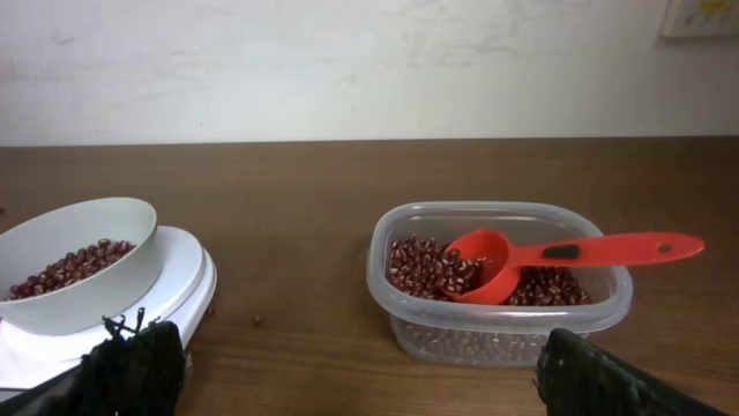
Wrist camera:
How far should the end effector advance along its axis to be level with the white scale at [37, 356]? Reply in plain English.
Answer:
Around 11.5 centimetres forward.
If the end effector should aim straight at the white scale at [37, 356], what in-plane move is needed? Reply in plain English.
Answer:
You'd go 22.5 centimetres left and 12.7 centimetres down.
lateral delta fingertips to the scoop at [635, 249]
Reply in plain English.
Answer:
14.0 centimetres right, more or less.
how far is the white bowl at [60, 312] away from the gripper tips
Reply in plain English.
Answer:
Something like 24.5 centimetres.
